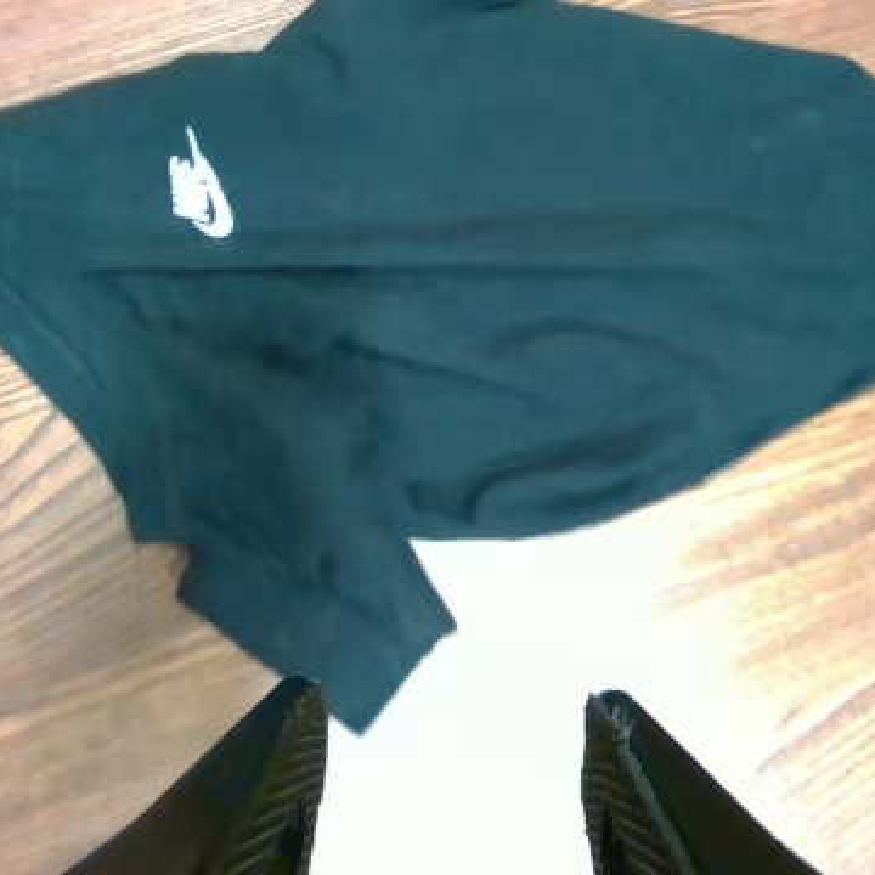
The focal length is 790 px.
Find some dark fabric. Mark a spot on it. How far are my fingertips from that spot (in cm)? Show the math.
Where the fingertips would meet: at (452, 718), depth: about 9.5 cm
Dark fabric: at (589, 251), depth: about 40.6 cm
Forward = object depth - fingertip depth = 40.6 - 9.5 = 31.1 cm
Right of the fingertips: about 6.7 cm
Down from the fingertips: about -13.0 cm
Straight-line distance = sqrt(forward^2 + right^2 + down^2) = sqrt(31.1^2 + 6.7^2 + (-13.0)^2) = 34.4 cm
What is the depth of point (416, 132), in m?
0.387
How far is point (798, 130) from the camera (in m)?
0.427
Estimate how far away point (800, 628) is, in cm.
43.2
